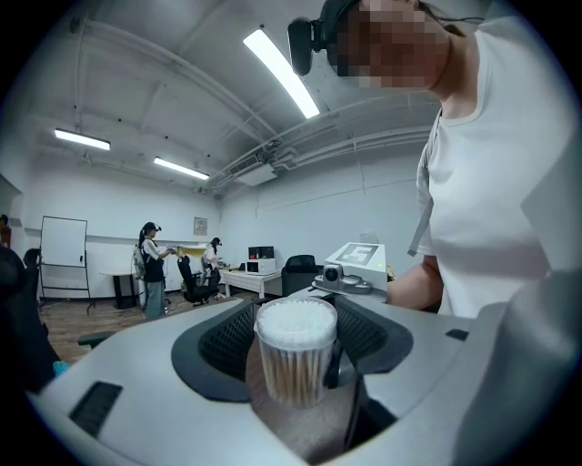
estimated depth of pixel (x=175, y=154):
8 feet
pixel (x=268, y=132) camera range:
8 feet
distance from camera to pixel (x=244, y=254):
12 feet
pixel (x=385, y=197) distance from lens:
7 feet
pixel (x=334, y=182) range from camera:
9 feet
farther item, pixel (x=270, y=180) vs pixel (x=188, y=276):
pixel (x=270, y=180)
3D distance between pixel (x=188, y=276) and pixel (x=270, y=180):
10 feet
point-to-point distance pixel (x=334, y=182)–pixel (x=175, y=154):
12 feet
